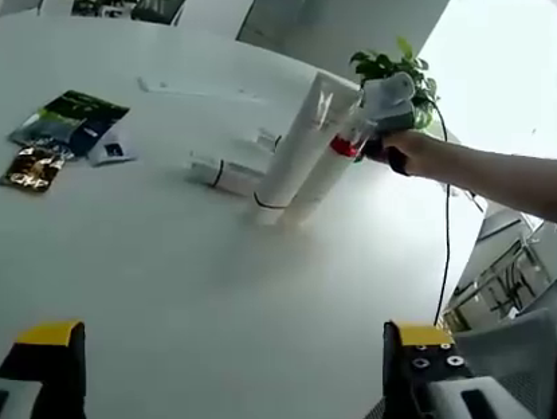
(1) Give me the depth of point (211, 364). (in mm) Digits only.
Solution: 199
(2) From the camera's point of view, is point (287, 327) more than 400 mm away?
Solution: nope
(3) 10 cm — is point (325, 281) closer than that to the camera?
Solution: nope
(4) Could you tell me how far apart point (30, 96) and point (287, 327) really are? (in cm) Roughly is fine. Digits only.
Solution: 48
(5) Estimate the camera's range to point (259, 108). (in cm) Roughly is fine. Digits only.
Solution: 59
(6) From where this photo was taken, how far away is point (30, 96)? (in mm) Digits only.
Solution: 279
